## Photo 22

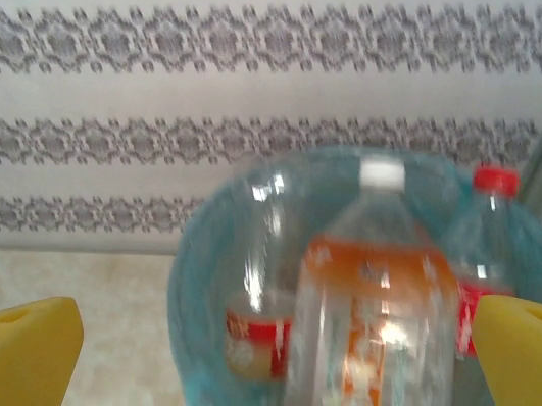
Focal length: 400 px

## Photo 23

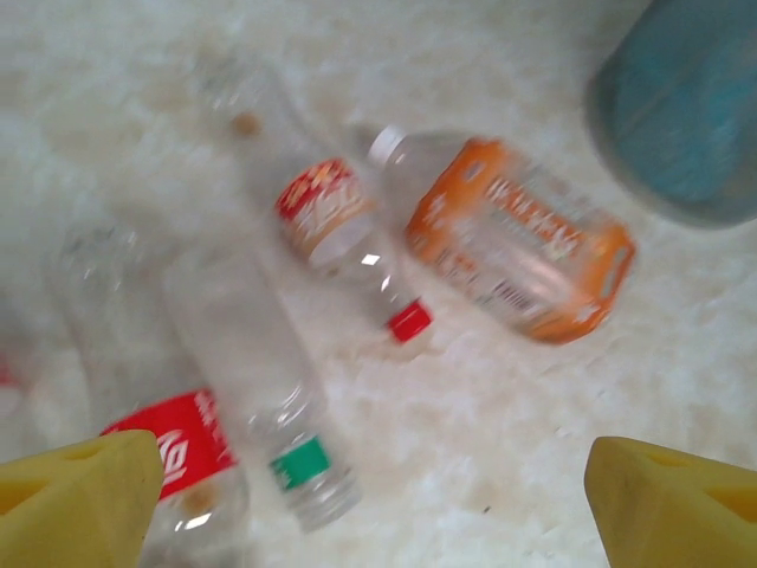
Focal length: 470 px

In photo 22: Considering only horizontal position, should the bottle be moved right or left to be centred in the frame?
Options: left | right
left

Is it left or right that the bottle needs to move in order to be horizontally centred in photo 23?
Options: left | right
left

